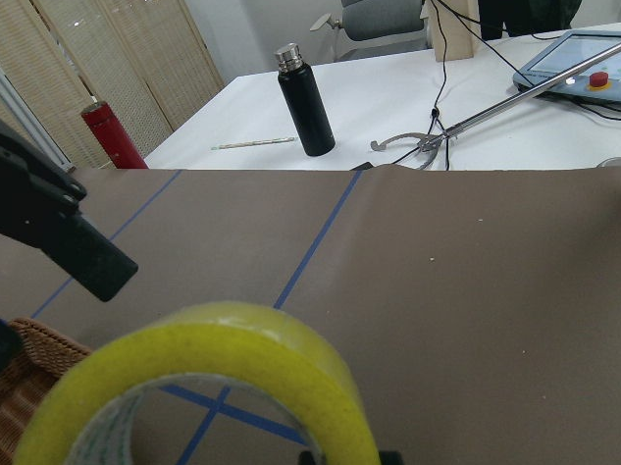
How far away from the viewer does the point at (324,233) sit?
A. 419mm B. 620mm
B
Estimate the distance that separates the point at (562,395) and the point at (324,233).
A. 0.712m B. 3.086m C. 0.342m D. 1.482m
C
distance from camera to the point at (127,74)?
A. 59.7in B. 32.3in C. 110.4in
A
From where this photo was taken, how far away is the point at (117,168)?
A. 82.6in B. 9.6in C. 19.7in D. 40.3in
D
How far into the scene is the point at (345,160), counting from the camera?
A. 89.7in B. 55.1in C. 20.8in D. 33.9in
D
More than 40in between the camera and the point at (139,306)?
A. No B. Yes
A
